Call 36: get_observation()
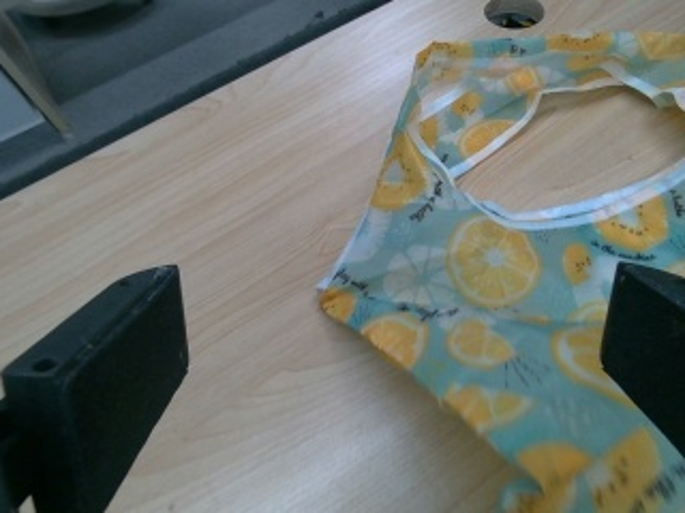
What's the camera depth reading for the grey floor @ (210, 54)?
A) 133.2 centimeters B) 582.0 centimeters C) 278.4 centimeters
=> A
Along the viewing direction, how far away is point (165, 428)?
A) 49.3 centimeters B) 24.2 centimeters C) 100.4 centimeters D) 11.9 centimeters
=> B
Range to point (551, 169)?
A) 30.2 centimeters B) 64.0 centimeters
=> A
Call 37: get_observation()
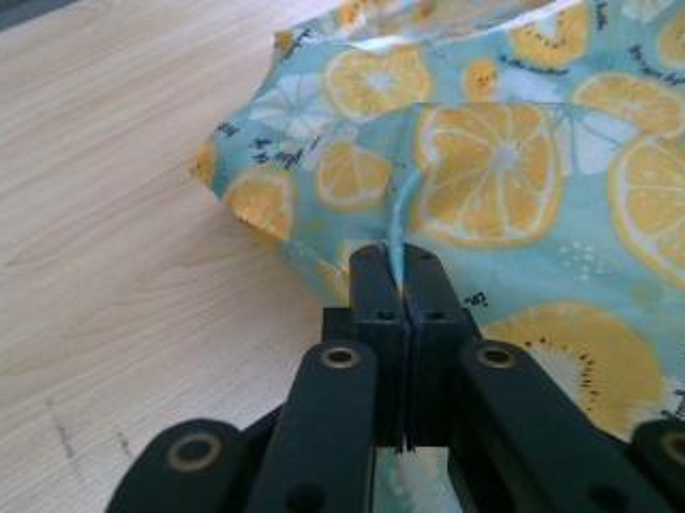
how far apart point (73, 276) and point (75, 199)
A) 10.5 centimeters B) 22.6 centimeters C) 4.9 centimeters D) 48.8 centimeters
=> C
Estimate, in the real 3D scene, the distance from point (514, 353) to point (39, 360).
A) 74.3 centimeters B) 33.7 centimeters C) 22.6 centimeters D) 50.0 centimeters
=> C
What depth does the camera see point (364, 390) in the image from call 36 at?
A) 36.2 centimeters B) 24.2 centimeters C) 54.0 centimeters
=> B
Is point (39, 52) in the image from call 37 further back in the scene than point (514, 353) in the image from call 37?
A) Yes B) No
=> A
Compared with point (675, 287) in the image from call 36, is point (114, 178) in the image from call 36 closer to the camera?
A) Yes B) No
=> B
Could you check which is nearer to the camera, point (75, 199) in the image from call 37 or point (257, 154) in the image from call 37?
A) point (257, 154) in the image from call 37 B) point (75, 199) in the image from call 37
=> A
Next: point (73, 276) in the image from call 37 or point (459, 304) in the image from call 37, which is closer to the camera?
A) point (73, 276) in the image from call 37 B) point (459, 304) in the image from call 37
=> B
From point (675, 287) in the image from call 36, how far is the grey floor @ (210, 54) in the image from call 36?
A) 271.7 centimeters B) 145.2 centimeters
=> B
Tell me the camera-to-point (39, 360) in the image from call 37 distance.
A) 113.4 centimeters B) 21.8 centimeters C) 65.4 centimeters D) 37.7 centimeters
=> B
